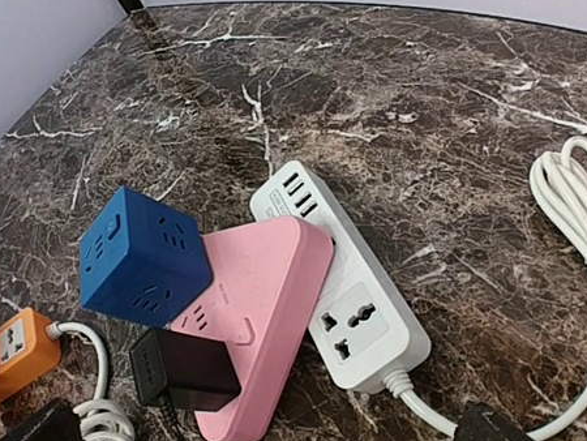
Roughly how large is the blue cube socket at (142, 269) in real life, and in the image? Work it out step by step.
Physical size ≈ 7.7 cm
Edges: (120, 318), (170, 207)
Size in pixels = √((170 − 120)² + (318 − 207)²) = 122 px
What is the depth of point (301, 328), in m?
0.241
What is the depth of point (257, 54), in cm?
50.0
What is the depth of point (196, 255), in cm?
27.0
